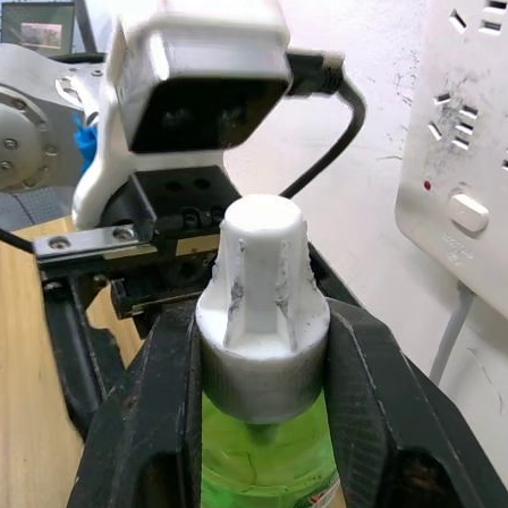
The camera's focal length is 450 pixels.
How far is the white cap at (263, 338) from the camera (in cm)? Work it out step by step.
Actual span ≈ 4.4 cm
Edges: (263, 195), (263, 423)
Span in pixels = 423 - 195 = 228 px
Depth = focal length · actual span / span in pixels = 450 · 4.4 / 228 = 8.7 cm
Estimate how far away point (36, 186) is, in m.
0.218
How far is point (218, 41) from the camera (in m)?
0.102
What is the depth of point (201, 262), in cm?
15.0
